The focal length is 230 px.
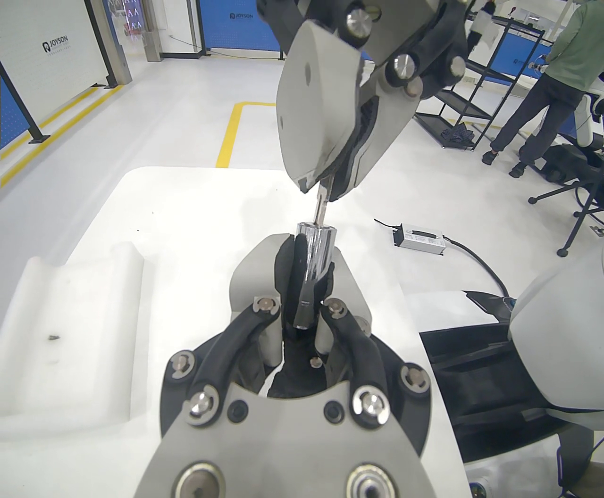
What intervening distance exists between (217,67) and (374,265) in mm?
4539

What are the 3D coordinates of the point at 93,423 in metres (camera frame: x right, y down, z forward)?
(-0.202, 0.175, 0.213)

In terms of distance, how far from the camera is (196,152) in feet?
5.955

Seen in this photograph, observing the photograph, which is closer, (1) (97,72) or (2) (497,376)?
(2) (497,376)

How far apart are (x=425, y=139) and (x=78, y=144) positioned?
330.4cm

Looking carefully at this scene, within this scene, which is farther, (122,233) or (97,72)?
(97,72)

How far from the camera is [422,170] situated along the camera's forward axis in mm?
1920

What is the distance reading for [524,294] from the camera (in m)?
0.382

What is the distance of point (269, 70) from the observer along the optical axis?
354.8 cm

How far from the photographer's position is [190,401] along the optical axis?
0.192 feet

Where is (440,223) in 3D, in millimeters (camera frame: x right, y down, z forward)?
(1027, -201, 1494)

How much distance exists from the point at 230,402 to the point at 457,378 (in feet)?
2.646

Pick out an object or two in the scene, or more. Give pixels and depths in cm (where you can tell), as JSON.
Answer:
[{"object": "chrome lock cylinder", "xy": [314, 264], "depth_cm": 10.3}, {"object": "grey power adapter", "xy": [420, 236], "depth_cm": 129.5}, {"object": "key blade", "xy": [322, 207]}]

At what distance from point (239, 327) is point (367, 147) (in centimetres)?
8.7

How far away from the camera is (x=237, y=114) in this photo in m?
2.335

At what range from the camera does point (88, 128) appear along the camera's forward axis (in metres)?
2.002

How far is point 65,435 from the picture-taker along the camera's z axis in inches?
9.01

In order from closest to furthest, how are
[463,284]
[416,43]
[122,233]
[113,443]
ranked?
[416,43] → [113,443] → [122,233] → [463,284]
